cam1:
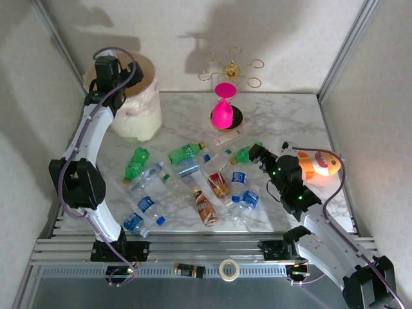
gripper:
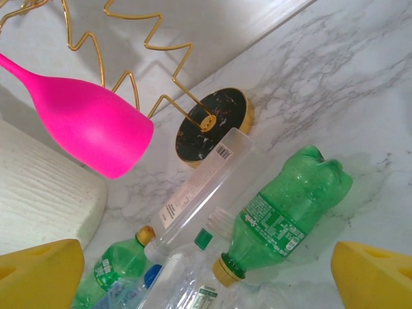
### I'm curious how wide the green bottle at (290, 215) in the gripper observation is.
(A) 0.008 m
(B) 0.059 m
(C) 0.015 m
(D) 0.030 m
B

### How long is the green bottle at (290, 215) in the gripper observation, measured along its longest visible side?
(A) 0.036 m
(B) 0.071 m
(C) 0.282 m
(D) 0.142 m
D

